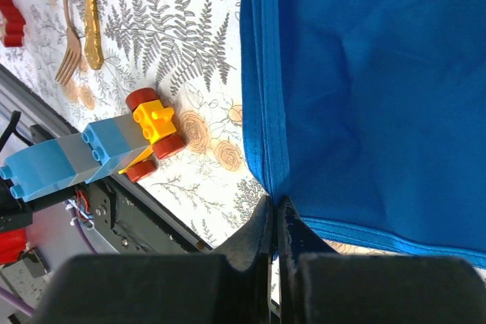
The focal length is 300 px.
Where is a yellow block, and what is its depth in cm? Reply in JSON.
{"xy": [152, 116], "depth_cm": 24.3}
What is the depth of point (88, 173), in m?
0.240
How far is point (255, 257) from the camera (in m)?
0.073
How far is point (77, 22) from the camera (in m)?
0.301
